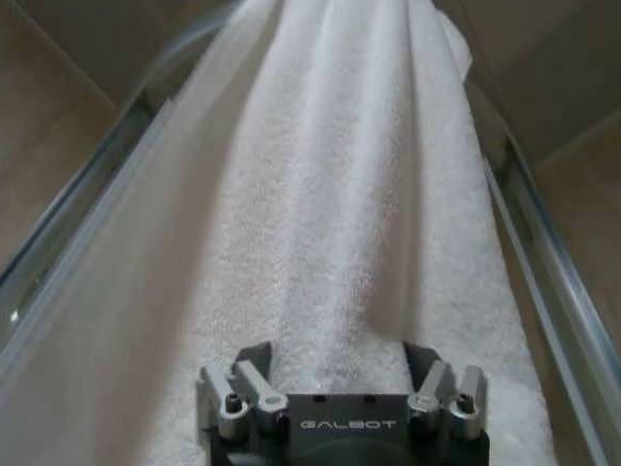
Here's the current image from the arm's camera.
Report the depth value at the spot at column 588, row 395. Use millimetres. Leave out the unit.
327
How distant is the spot at column 176, row 55 from the spot at column 522, row 51? Use millimetres. Leave out the unit.
826
Estimate the camera's range to the spot at column 40, row 164. Use millimetres. Leave out the unit.
846
Using depth, how far is the spot at column 588, row 395 from the spot at column 51, row 137? Use millimetres. Leave out the unit.
1126
The spot at column 21, row 29 is how far from the camera? Use millimetres. Leave out the unit.
934
What distance is there between the spot at column 21, row 29 and the spot at column 40, row 164? Use millimetres. Leave out the unit.
311
is the spot at column 560, row 249 closer than 300mm to the camera
Yes or no?
no
